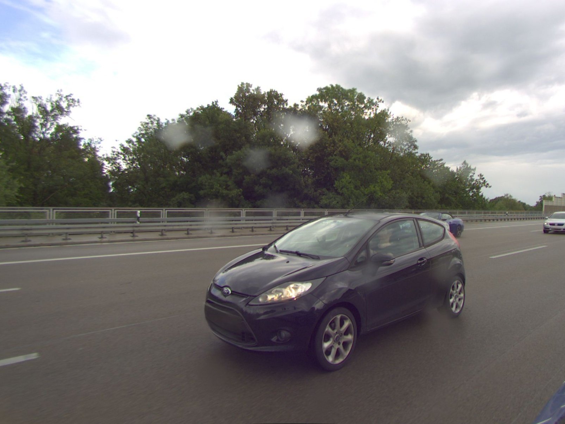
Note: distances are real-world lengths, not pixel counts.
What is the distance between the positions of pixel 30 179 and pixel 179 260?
128 feet

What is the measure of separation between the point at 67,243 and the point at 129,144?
118 feet

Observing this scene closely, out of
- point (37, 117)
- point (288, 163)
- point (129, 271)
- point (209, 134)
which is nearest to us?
point (129, 271)

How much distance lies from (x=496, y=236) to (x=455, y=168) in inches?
1281

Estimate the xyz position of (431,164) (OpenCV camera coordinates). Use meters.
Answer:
(19.97, -6.18, 46.26)

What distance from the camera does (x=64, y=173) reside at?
45451 mm

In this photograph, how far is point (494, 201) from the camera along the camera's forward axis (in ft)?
171

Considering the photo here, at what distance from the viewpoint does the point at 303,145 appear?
158ft

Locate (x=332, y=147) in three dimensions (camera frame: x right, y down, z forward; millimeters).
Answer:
(5616, -6887, 38771)

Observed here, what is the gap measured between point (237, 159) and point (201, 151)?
225 inches

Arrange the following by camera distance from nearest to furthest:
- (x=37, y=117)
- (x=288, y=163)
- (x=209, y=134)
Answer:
(x=288, y=163), (x=209, y=134), (x=37, y=117)

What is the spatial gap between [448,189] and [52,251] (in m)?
44.1

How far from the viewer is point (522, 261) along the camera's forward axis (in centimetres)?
986

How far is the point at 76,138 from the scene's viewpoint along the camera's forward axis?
48.4m

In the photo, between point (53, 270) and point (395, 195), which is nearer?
point (53, 270)

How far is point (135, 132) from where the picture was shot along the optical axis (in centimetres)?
4395

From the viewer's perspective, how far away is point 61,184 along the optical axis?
42.3m

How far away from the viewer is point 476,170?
50181 mm

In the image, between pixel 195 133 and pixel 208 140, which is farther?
pixel 195 133

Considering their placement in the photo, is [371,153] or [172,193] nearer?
[371,153]

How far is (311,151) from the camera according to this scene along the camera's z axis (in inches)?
1572

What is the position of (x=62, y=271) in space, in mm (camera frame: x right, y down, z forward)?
(-5021, 1309, 8199)

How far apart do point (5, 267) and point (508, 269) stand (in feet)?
41.4
